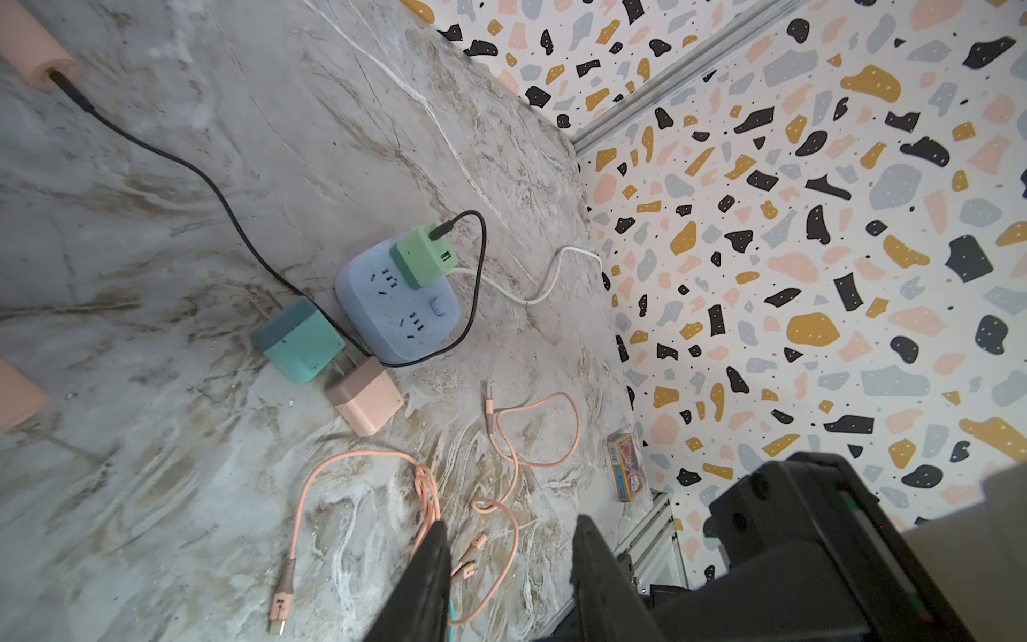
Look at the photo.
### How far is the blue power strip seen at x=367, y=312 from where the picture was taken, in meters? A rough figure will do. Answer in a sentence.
The z-distance from the camera to the blue power strip seen at x=367, y=312 is 0.29 m.

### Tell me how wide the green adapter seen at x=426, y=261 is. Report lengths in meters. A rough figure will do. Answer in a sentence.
The breadth of the green adapter seen at x=426, y=261 is about 0.05 m.

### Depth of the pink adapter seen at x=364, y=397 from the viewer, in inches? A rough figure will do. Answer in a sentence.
In this image, the depth of the pink adapter seen at x=364, y=397 is roughly 11 in.

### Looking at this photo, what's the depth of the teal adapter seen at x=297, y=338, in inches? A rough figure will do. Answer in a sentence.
Relative to the camera, the teal adapter seen at x=297, y=338 sits at a depth of 10 in.

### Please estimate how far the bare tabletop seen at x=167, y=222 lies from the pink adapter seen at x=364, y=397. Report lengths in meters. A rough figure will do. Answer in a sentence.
The bare tabletop seen at x=167, y=222 and the pink adapter seen at x=364, y=397 sit about 0.16 m from each other.

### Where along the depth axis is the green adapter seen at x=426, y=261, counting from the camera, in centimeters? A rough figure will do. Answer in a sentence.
From the lens, the green adapter seen at x=426, y=261 is about 30 cm away.

